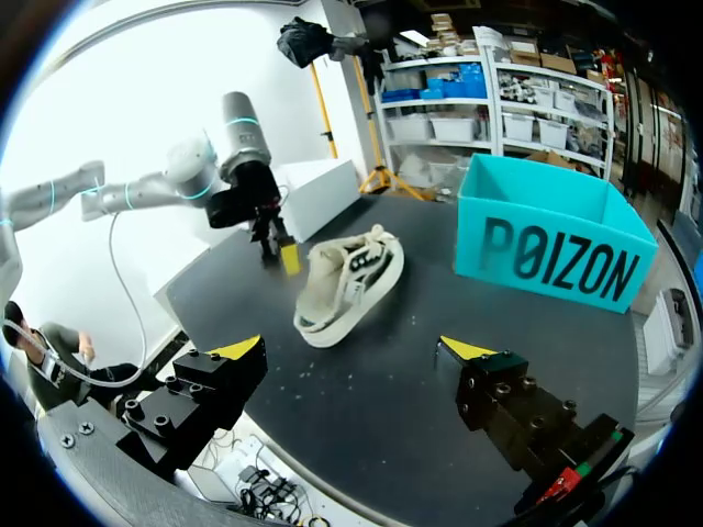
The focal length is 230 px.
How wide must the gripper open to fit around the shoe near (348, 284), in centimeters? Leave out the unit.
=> 14.2
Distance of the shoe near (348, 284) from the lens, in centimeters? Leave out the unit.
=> 35.2
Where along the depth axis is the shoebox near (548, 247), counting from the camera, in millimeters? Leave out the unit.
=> 258
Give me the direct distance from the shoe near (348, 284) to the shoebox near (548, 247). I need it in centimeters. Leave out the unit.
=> 32.1
